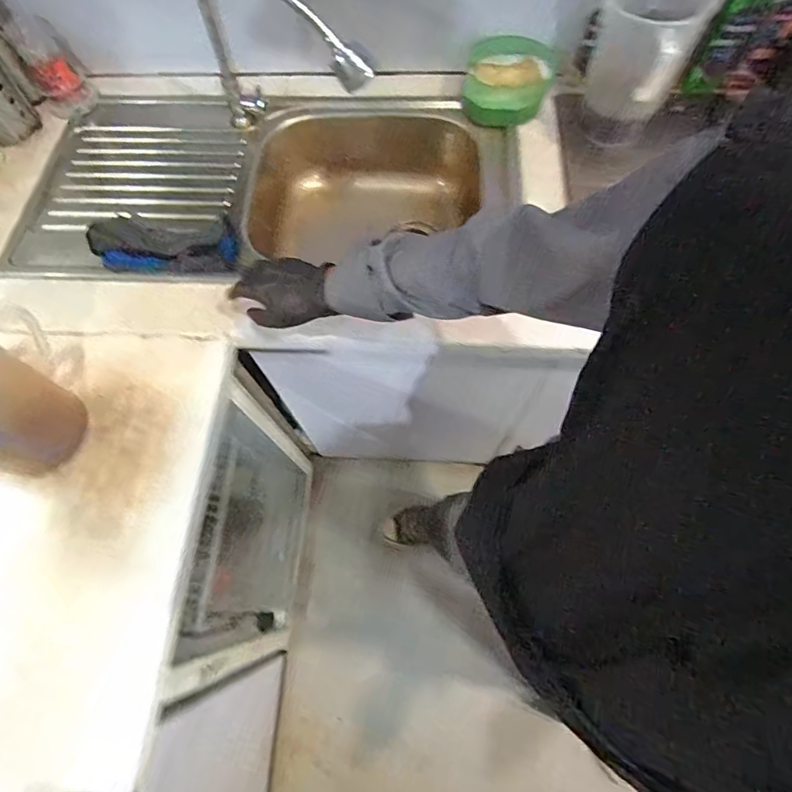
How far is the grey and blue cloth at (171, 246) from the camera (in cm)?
79.5
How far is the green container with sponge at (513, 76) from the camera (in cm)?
89.3
